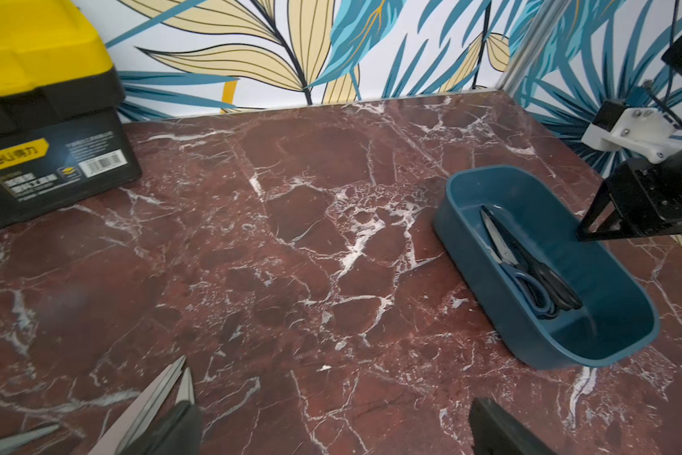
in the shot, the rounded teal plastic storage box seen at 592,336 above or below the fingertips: above
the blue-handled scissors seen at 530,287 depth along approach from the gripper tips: 22.9 centimeters
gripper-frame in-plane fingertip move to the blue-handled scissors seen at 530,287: 24.1 centimeters right, then 10.8 centimeters down
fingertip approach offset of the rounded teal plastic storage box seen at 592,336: 19.9 centimeters
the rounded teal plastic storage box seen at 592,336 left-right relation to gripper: right
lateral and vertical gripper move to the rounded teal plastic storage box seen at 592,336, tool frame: 31.3 centimeters right, then 15.5 centimeters down
